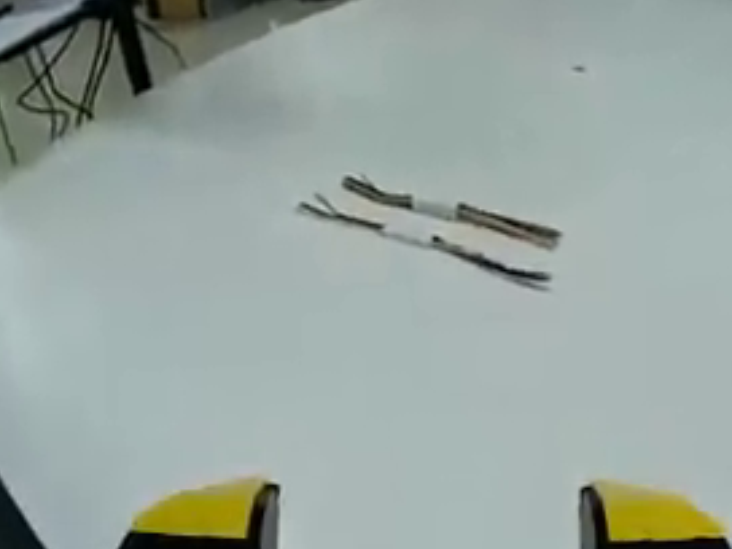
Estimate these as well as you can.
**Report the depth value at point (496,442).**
22.3cm

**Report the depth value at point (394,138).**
45.2cm

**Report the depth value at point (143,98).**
66.4cm

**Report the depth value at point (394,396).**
25.1cm

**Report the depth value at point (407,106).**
50.2cm

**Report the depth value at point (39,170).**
54.2cm

